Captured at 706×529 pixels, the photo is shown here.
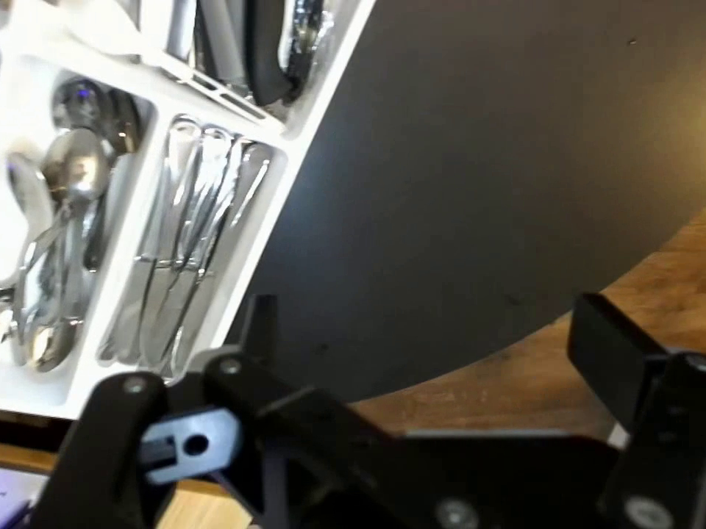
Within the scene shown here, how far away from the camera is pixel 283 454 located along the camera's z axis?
0.09 m

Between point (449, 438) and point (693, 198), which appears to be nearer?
point (449, 438)

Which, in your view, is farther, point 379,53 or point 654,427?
point 379,53

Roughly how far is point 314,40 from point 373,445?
0.32 m

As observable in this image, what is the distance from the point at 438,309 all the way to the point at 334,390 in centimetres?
13.7

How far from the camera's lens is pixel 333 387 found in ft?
1.82

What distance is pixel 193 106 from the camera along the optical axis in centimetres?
35.0

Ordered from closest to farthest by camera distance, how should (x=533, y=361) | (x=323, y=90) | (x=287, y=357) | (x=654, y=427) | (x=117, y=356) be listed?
(x=654, y=427)
(x=323, y=90)
(x=117, y=356)
(x=287, y=357)
(x=533, y=361)

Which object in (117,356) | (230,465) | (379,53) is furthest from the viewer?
(117,356)

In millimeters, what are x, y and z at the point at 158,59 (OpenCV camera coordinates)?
(-129, -135, 351)

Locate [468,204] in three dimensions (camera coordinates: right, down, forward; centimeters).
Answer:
(10.2, -5.4, 48.8)

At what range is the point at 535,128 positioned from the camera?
1.531 feet

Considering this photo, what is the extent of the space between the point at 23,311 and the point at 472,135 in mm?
391

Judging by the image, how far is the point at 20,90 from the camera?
1.080 ft

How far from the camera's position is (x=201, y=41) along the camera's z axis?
1.165 ft

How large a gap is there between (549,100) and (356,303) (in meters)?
0.24

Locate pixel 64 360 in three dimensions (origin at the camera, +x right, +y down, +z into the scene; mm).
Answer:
(-243, 81, 443)

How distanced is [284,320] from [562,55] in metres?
0.33

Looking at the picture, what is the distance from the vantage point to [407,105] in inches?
16.85

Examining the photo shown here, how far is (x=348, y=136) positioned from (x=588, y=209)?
0.824ft

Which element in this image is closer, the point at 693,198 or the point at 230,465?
the point at 230,465

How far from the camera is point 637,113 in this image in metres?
0.48

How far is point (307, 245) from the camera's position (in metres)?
0.47
